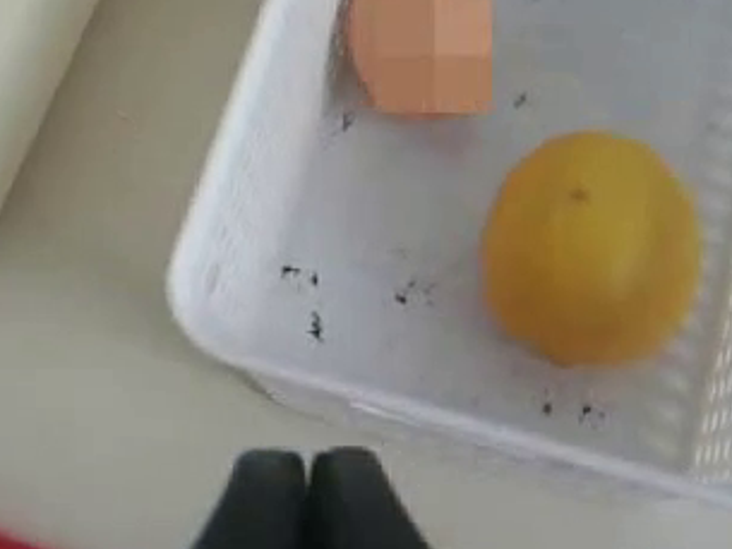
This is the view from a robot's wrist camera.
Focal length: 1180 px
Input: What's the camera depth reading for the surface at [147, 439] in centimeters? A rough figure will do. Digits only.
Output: 34
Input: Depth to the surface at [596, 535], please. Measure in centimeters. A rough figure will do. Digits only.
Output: 33
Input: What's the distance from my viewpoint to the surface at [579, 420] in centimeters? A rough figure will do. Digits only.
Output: 34
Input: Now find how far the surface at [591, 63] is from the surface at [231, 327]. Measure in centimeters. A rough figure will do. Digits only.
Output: 15
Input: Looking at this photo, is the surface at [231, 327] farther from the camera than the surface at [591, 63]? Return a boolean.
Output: False
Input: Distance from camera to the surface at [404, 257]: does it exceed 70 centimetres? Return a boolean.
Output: False
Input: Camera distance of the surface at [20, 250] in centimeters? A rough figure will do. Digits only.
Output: 36
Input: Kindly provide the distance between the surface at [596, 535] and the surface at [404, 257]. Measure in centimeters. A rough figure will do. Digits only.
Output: 9
